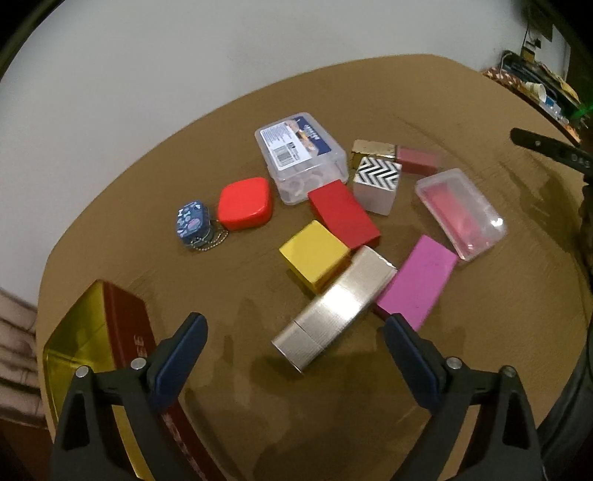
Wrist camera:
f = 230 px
Which one is less deep in the scene, the spot at (338, 114) or the spot at (288, 232)?
spot at (288, 232)
distance camera the spot at (365, 196)
Answer in centimeters. Just the number.
15.9
Give me the depth of the spot at (223, 219). Answer in centimeters. Just the number.
18.0
What's the depth of the spot at (411, 336) in this frame? Answer in centimeters. Just the number.
8.0
What's the camera depth reading for the spot at (332, 219)? Answer in centimeters. Just the number.
15.6
